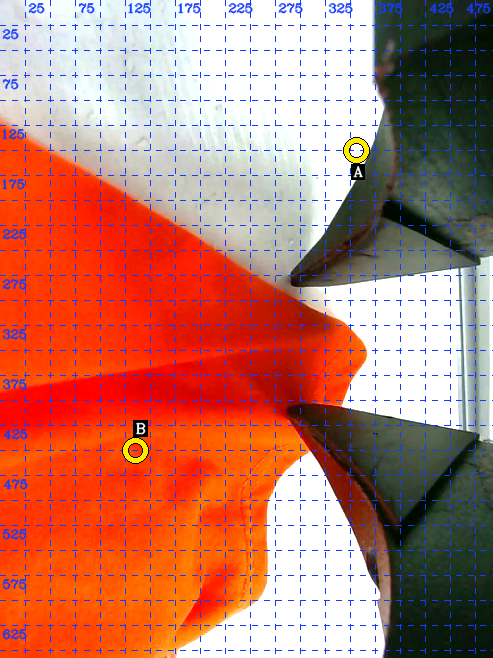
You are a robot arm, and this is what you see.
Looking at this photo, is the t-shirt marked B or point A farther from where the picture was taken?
Looks like point A.
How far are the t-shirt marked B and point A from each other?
~5.1 in
